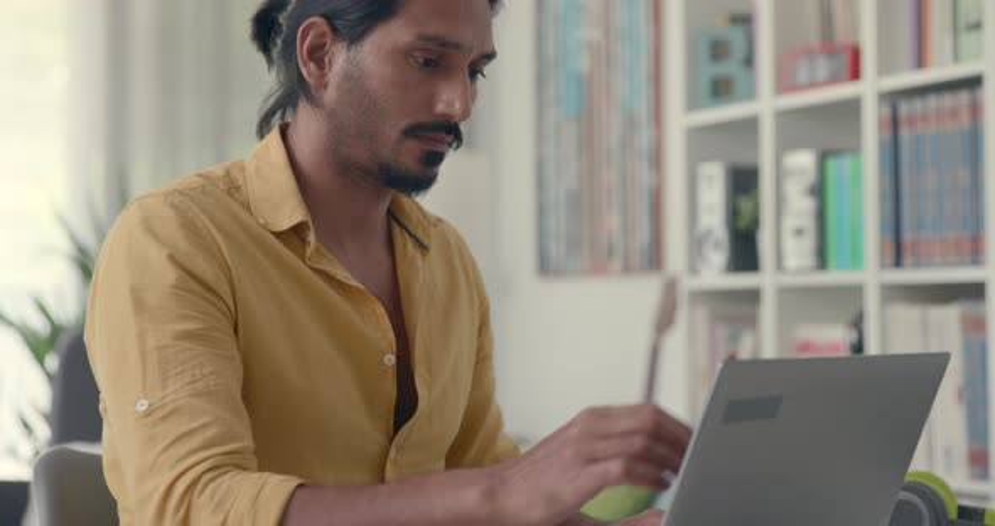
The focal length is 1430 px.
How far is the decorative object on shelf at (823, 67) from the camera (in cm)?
277.1
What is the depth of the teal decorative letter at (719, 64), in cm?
304.9
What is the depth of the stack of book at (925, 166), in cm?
247.7
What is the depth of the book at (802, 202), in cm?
276.0
